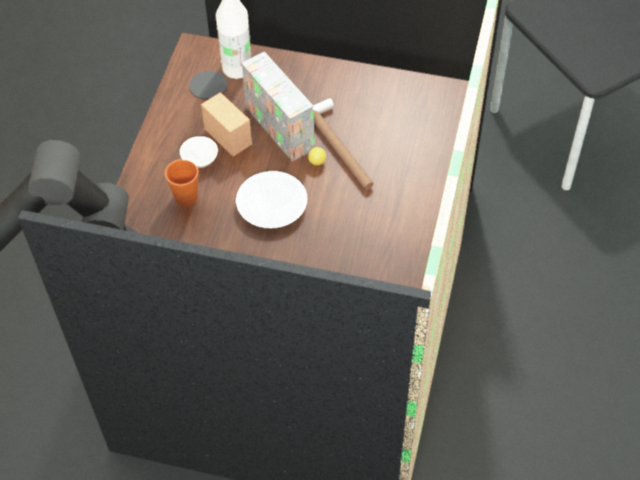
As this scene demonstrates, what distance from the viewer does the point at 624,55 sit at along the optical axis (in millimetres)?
3336

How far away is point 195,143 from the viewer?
2.80 metres

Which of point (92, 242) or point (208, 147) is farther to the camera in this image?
point (208, 147)

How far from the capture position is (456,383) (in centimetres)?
325.2

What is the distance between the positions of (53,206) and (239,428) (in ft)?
3.87

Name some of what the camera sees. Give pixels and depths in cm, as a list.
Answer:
- hammer (339, 144): 278.1 cm
- box (226, 124): 273.4 cm

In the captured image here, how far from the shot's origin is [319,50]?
10.762 ft

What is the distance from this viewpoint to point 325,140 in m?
2.82

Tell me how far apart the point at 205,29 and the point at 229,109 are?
54.42 inches

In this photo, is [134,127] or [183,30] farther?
[183,30]

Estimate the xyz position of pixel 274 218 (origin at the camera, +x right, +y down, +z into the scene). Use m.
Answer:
(-0.106, -0.050, 2.685)

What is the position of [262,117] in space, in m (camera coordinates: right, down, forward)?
(-0.141, -0.300, 2.815)

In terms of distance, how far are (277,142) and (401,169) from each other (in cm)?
31.0

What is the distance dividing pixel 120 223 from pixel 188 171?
28.0cm

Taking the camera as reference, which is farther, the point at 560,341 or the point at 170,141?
the point at 560,341

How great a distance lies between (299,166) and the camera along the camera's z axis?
277.7cm

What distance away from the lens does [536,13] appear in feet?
11.28

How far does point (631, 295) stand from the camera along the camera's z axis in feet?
11.19
